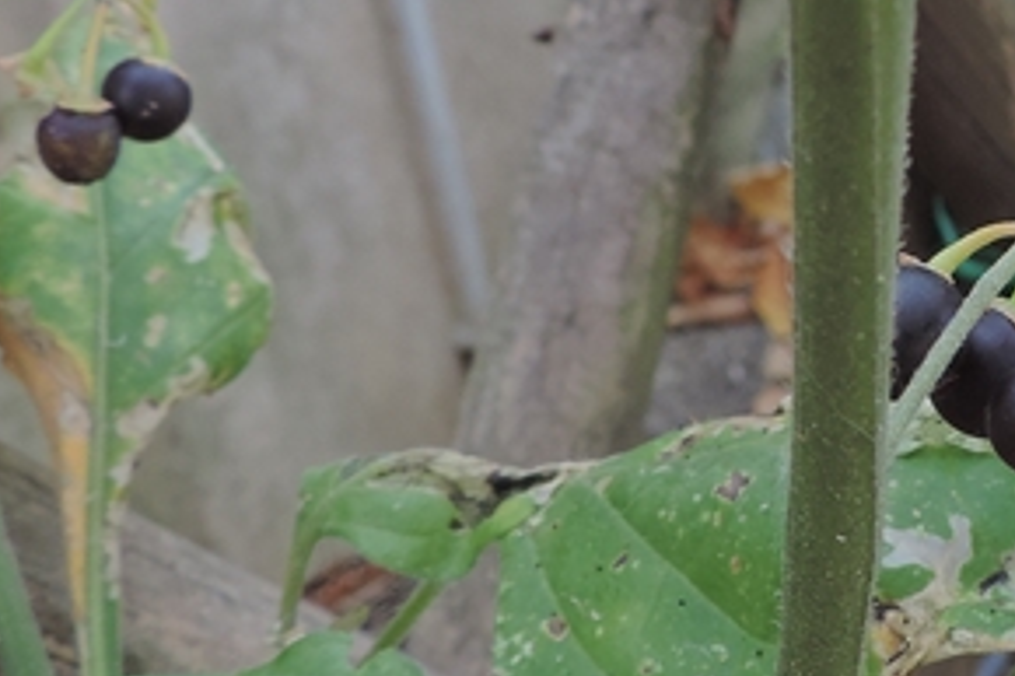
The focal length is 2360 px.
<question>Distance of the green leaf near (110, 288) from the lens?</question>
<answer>about 11.4 in</answer>
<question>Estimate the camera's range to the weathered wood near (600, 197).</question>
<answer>about 14.6 in</answer>
